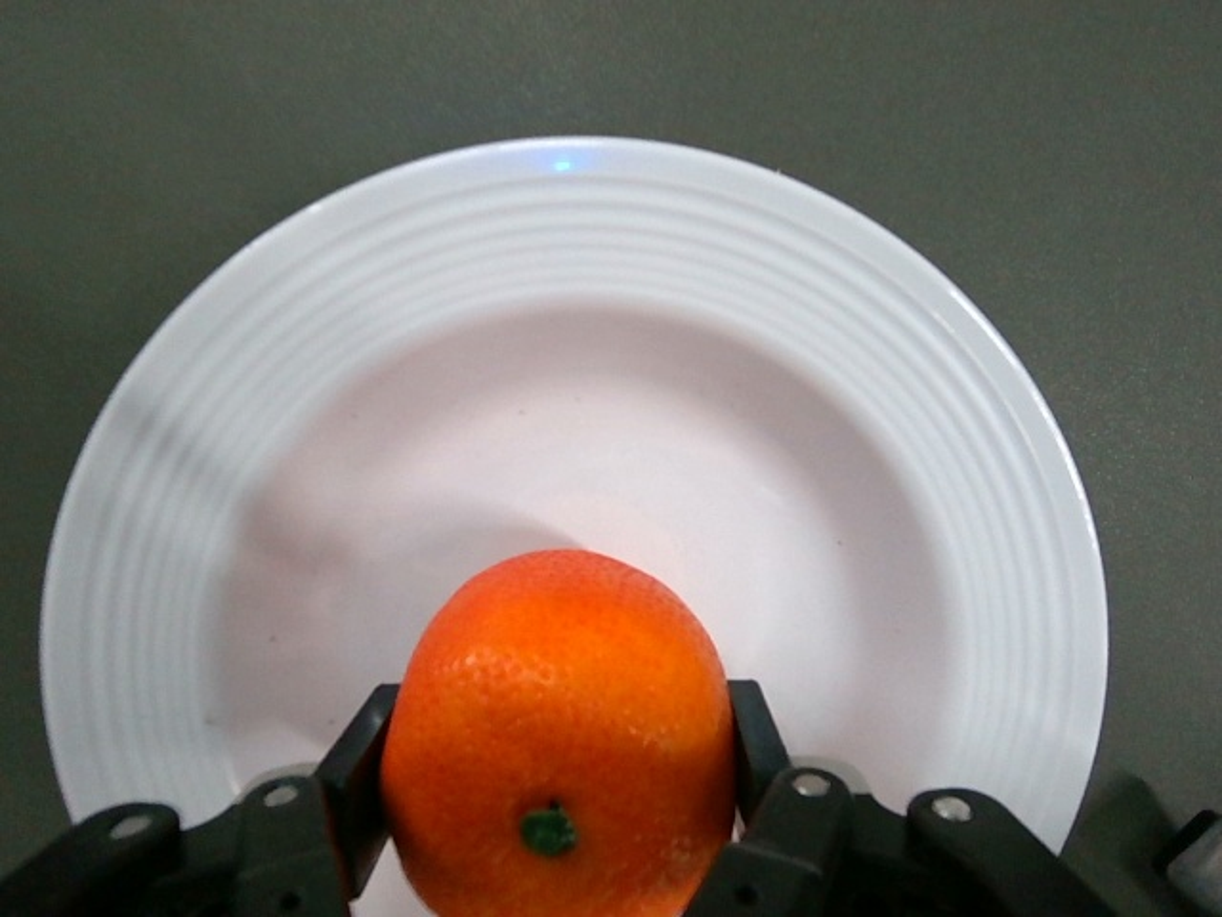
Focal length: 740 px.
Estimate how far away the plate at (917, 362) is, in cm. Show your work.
Actual size ≈ 20.0 cm
Edges: (76, 471), (1087, 503)
Size in pixels = √((1087 − 76)² + (503 − 471)²) = 1012 px
Distance = focal length × actual size / size in pixels = 740 × 20.0 / 1012 = 14.6 cm
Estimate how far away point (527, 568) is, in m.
0.141
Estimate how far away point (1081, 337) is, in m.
0.181
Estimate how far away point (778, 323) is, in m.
0.149
